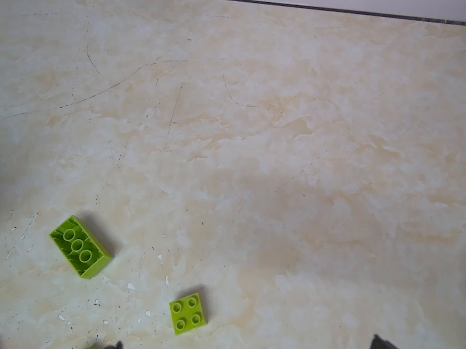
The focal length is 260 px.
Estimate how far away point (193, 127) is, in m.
0.366
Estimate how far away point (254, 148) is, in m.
0.356
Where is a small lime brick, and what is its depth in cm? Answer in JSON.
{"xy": [187, 311], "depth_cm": 26.9}
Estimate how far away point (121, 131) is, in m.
0.362
